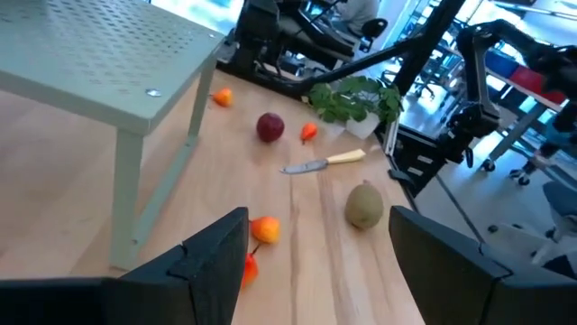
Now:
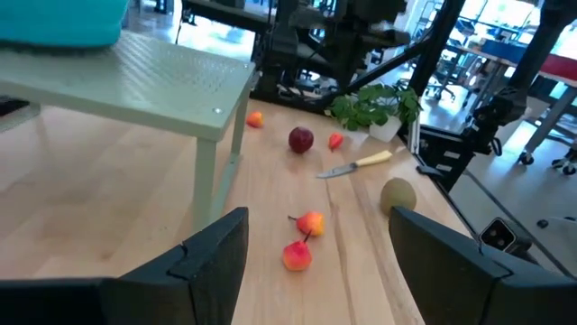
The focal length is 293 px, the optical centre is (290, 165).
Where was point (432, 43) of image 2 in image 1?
[423, 41]
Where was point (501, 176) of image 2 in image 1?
[465, 180]
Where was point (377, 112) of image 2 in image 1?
[356, 106]
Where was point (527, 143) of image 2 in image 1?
[492, 151]
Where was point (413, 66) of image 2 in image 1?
[399, 60]
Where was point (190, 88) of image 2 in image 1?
[124, 57]
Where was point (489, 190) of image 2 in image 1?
[453, 194]
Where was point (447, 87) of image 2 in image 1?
[428, 85]
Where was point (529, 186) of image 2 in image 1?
[487, 192]
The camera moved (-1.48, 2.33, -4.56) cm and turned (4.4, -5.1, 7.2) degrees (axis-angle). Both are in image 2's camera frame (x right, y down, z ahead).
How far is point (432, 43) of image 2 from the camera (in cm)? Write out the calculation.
Same point in image 1: (423, 41)
Lens distortion: small
Corrected for the turn = (423, 41) rotated by (-4.4, 5.1, -7.2) degrees = (435, 45)
Shift in x = 435 − 432 = 3 px, too small to triangulate
Depth by eye ≈ 67.9 cm
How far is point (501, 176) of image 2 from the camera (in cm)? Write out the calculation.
Same point in image 1: (465, 180)
Lens distortion: small
Corrected for the turn = (465, 180) rotated by (-4.4, 5.1, -7.2) degrees = (505, 179)
Shift in x = 505 − 501 = 4 px, too small to triangulate
Depth by eye ≈ 316.8 cm
